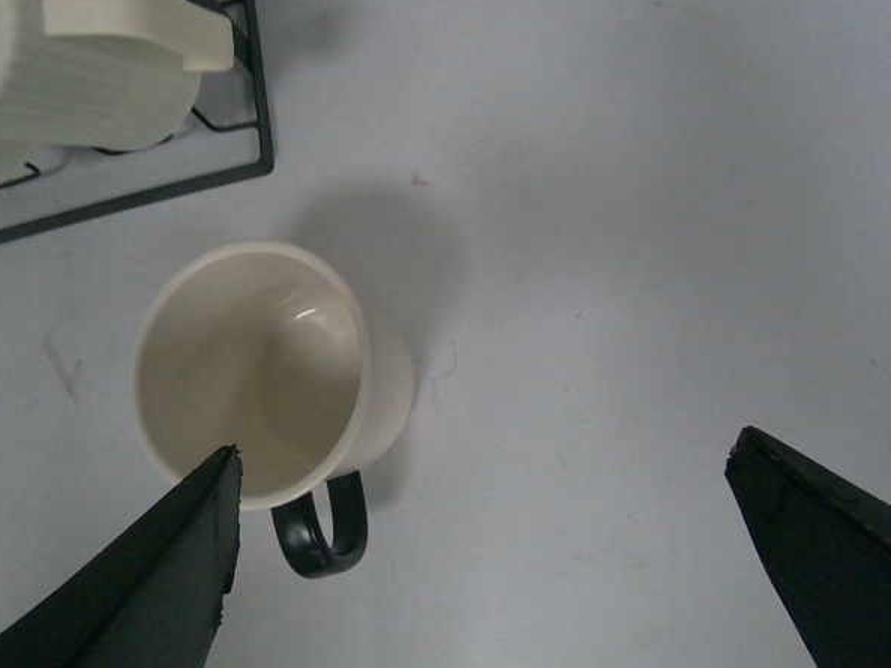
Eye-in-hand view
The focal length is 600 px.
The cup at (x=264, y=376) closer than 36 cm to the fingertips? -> yes
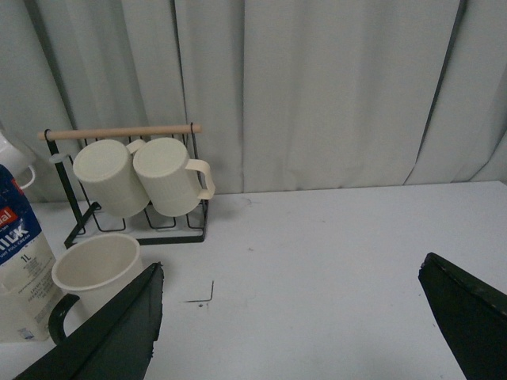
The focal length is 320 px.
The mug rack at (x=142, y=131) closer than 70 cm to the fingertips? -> yes
